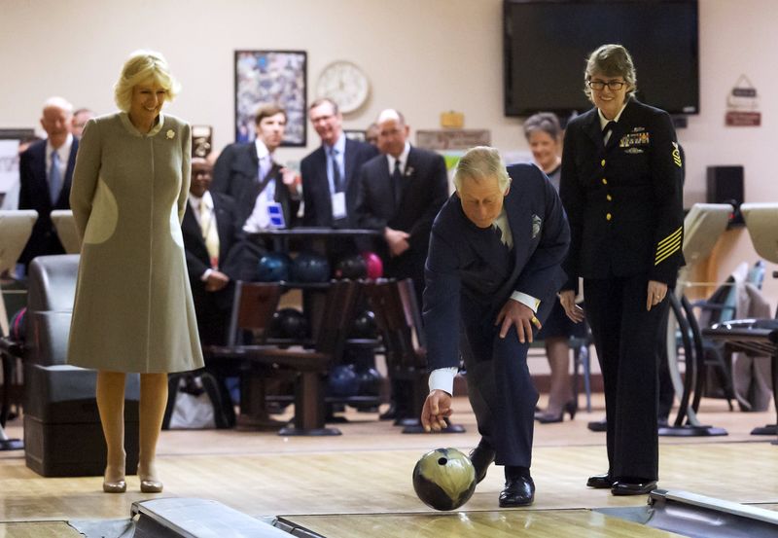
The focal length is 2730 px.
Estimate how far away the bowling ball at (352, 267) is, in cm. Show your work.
Opposite edges: (335, 270), (366, 270)
Real size: about 17.1 cm
Apparent size = 366 - 335 = 31 px
Depth = focal length * real size / apparent size = 2730 * 17.1 / 31 = 1505.9 cm
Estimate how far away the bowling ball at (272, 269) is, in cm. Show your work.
Opposite edges: (256, 267), (289, 267)
Real size: about 18.2 cm
Apparent size = 289 - 256 = 33 px
Depth = focal length * real size / apparent size = 2730 * 18.2 / 33 = 1505.6 cm
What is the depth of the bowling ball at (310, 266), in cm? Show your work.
Opposite edges: (290, 270), (330, 270)
Real size: about 21.8 cm
Apparent size = 330 - 290 = 40 px
Depth = focal length * real size / apparent size = 2730 * 21.8 / 40 = 1487.8 cm
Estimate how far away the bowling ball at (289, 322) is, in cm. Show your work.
Opposite edges: (270, 326), (308, 326)
Real size: about 21.7 cm
Apparent size = 308 - 270 = 38 px
Depth = focal length * real size / apparent size = 2730 * 21.7 / 38 = 1559.0 cm
